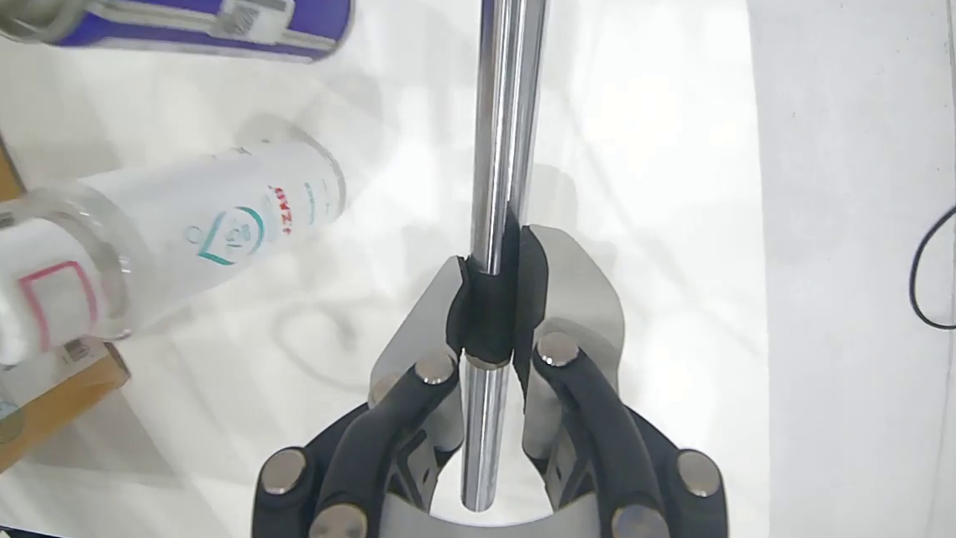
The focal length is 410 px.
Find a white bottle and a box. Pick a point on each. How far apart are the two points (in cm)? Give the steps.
White bottle: pixel (104, 253), depth ~ 8.6 cm
Box: pixel (67, 379), depth ~ 21.2 cm
Gap across the image ~ 17.4 cm
Depth gap = 21.2 - 8.6 = 12.6 cm
Distance = sqrt(gap across the image**2 + depth gap**2) = sqrt(17.4**2 + 12.6**2) = 21.5 cm
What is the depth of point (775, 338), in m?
0.785
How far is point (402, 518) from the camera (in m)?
0.059
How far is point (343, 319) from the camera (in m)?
0.201
